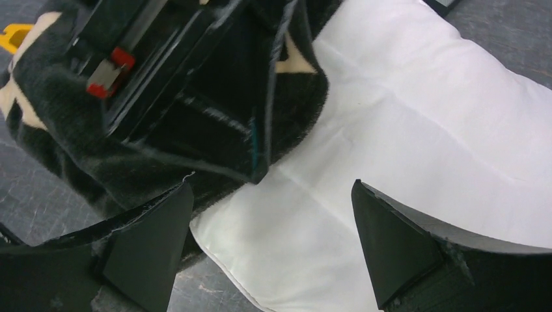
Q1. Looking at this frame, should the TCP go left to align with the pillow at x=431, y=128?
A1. no

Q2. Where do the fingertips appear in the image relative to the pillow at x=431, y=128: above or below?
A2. below

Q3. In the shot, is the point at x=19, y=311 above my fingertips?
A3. no

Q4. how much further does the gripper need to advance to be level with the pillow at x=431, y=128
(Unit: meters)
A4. 0.095 meters

